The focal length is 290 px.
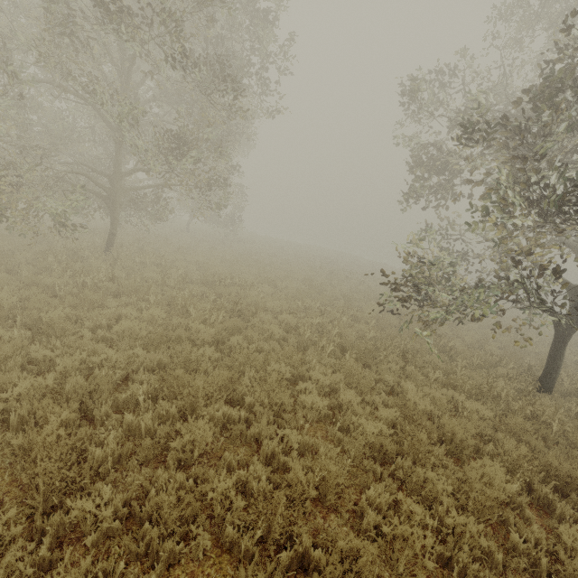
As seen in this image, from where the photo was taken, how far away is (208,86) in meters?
7.39

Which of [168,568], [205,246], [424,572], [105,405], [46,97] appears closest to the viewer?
[168,568]

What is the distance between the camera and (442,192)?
11.4 m

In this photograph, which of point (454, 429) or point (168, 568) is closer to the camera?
point (168, 568)

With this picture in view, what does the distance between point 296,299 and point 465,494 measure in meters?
8.27

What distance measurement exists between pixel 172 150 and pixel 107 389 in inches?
339

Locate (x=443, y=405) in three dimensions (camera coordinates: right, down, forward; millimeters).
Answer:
(3559, 2687, 6641)

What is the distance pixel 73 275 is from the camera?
930 cm

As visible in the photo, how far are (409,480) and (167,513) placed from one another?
11.5 feet

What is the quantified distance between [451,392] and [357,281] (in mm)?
14211

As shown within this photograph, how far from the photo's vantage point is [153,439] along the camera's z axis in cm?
407

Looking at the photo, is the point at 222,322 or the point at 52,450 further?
the point at 222,322

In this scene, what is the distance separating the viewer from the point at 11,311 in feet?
21.6

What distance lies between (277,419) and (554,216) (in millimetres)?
6446

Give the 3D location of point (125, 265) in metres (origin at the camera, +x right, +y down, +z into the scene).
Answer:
(-6.13, -0.86, 10.81)

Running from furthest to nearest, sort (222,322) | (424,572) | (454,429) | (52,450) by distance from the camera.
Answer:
(222,322), (454,429), (424,572), (52,450)

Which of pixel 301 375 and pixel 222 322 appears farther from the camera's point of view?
pixel 222 322

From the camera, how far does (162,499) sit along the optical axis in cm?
320

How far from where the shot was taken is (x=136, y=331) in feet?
21.0

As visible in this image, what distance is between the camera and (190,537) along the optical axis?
10.3 feet

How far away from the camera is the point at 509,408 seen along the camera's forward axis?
25.0 ft

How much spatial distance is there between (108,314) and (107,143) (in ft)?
42.0

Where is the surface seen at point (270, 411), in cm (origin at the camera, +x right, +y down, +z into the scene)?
(-33, 218, 516)
